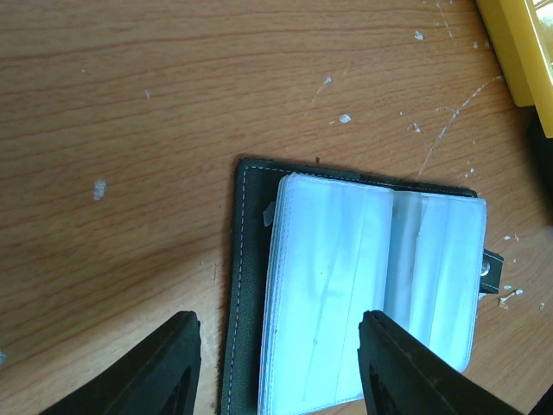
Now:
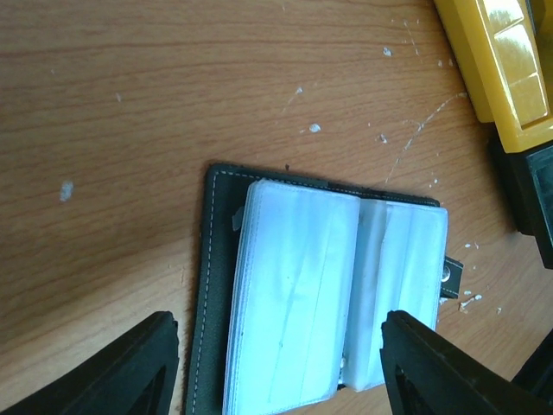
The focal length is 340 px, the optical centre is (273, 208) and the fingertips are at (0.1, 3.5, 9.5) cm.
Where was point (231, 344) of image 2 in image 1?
[264, 342]
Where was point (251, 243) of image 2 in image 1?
[283, 239]
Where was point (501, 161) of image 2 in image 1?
[541, 147]
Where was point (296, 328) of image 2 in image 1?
[330, 325]
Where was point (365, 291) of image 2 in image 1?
[401, 287]
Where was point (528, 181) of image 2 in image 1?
out of view
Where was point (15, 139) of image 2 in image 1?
[50, 139]
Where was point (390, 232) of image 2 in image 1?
[426, 224]
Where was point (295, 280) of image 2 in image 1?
[329, 276]
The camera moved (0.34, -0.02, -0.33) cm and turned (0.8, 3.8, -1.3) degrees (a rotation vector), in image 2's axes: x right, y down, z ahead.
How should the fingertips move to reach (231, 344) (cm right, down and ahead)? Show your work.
Match in image 1: (264, 342)
Lens distortion: small
With the camera's turn undone = (264, 342) rotated by (-0.8, -3.8, 1.3) degrees = (238, 348)
Parallax in x = 238 − 231 = 7 px, too small to triangulate
Depth by eye ≈ 12.6 cm
Right of the camera = (x − centre x) × depth / focal length = (231 − 273) × 12.6 / 340 = -1.6 cm
Down from the camera = (y − centre y) × depth / focal length = (344 − 208) × 12.6 / 340 = 5.0 cm
From the fingertips = (right, down, depth) − fingertips = (-1.6, 5.0, 12.6) − (0.1, 3.5, 9.5) = (-1.7, 1.5, 3.1) cm
Between the fingers? no
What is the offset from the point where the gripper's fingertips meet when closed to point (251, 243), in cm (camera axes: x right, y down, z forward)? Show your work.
Match in image 1: (283, 239)
Lens distortion: small, but the parallax is too slight for a reliable depth
Depth by eye ≈ 12.8 cm
Right of the camera = (x − centre x) × depth / focal length = (251 − 273) × 12.8 / 340 = -0.8 cm
Down from the camera = (y − centre y) × depth / focal length = (243 − 208) × 12.8 / 340 = 1.3 cm
From the fingertips = (right, down, depth) − fingertips = (-0.8, 1.3, 12.8) − (0.1, 3.5, 9.5) = (-0.9, -2.2, 3.3) cm
Between the fingers? no
